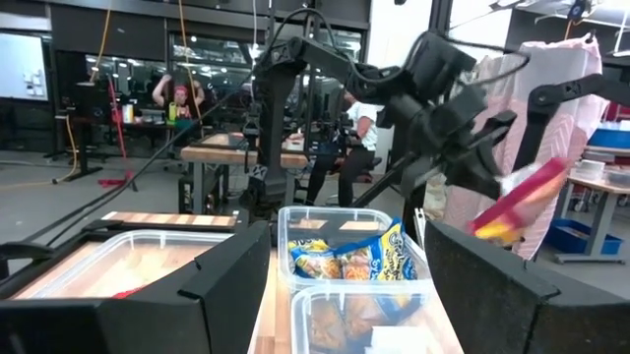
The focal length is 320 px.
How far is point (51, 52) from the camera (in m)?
3.775
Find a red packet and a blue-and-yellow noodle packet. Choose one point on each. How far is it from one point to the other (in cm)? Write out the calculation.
Red packet: pixel (502, 222), depth ≈ 39.9 cm
Blue-and-yellow noodle packet: pixel (375, 260), depth ≈ 43.1 cm
Difference in the image plane ≈ 16.4 cm
Depth difference = 43.1 − 39.9 = 3.2 cm
Distance = √(difference in the image plane² + depth difference²) = √(16.4² + 3.2²) = 16.7 cm
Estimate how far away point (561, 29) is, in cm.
391.8
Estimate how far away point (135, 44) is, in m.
3.949
